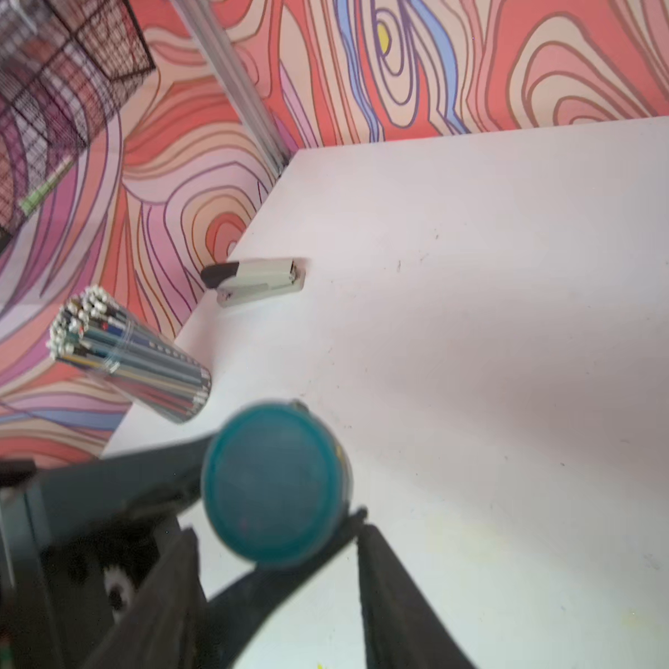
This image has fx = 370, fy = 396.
range to the teal lid from gripper tips (mm) ... 24
